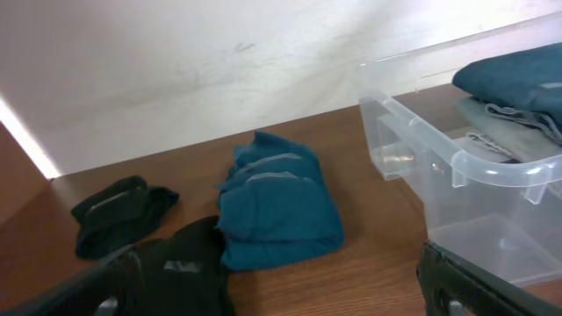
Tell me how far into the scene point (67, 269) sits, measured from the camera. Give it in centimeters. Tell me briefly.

Point (67, 269) lies at roughly 38.3 cm from the camera.

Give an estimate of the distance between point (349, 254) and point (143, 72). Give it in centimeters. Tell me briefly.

Point (349, 254) and point (143, 72) are 52.4 cm apart.

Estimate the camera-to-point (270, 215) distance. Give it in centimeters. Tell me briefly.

Point (270, 215) appears at a camera distance of 27.4 cm.

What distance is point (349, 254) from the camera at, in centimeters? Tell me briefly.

The depth of point (349, 254) is 29.4 cm.

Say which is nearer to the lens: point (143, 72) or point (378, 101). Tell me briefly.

For point (143, 72) versus point (378, 101), closer to the camera is point (378, 101).

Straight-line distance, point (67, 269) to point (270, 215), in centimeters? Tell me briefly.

A straight line from point (67, 269) to point (270, 215) would be 31.6 cm long.

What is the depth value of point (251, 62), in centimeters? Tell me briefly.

From where the picture was taken, point (251, 62) is about 57.0 cm away.

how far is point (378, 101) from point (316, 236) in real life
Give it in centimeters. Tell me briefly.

The distance of point (316, 236) from point (378, 101) is about 14.7 cm.

